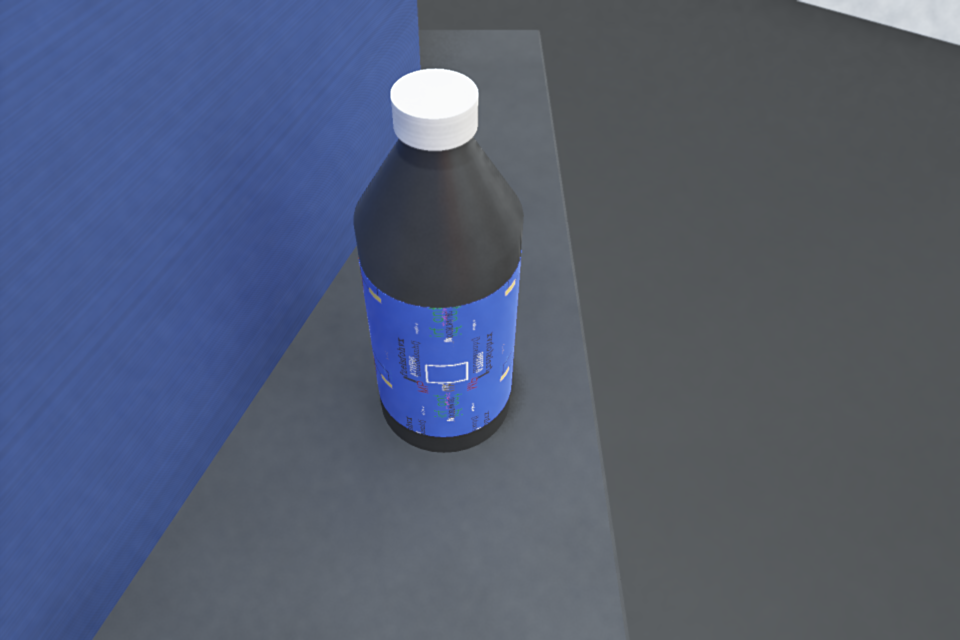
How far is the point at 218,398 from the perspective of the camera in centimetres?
36.3

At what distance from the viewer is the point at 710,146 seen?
6.134 feet

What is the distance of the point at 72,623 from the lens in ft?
0.989

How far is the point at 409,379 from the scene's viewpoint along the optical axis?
33.5 centimetres

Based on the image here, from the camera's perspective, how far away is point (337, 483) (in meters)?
0.366

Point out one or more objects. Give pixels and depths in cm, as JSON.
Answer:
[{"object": "bottle", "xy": [440, 269], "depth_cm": 28.0}]

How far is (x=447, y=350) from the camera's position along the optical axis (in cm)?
31.5

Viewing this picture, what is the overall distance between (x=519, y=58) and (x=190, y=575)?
0.460 meters

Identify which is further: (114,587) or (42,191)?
(114,587)

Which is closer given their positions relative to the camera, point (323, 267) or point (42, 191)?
point (42, 191)

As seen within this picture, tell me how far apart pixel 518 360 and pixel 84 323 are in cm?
22.1

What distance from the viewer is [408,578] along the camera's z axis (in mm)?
336

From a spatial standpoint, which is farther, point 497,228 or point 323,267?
point 323,267

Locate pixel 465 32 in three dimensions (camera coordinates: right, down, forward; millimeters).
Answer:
(-12, -244, 643)

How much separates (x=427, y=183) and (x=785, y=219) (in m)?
1.602

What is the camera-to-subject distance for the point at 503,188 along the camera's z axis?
0.291 m

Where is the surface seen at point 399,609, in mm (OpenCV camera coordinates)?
(-35, 125, 327)

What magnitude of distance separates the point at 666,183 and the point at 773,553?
90.3cm
